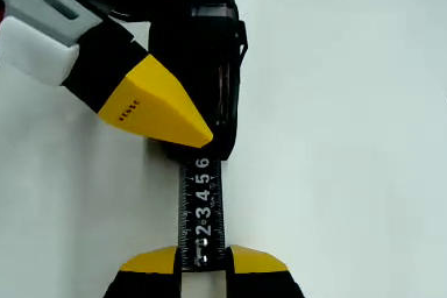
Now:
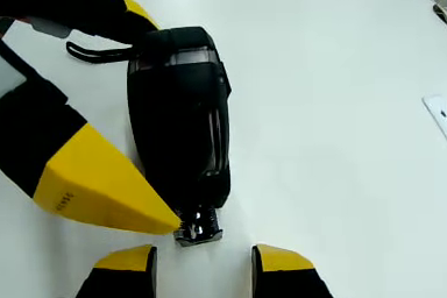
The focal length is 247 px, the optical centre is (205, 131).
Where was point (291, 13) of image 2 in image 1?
out of view
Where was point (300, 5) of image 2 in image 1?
out of view
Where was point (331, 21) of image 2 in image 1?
[368, 9]
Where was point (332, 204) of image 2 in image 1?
[347, 181]
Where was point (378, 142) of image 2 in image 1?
[402, 130]
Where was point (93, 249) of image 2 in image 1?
[105, 192]
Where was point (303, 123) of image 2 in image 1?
[328, 98]
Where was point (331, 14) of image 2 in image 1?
[369, 3]
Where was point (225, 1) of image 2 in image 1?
out of view
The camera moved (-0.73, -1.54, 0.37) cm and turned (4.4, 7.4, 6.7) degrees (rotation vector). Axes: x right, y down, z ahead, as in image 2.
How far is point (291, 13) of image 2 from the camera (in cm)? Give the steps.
In image 1: out of view, so can't triangulate
Depth ≈ 28.9 cm
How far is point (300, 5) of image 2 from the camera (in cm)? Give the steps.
In image 1: out of view, so can't triangulate
Depth ≈ 30.7 cm
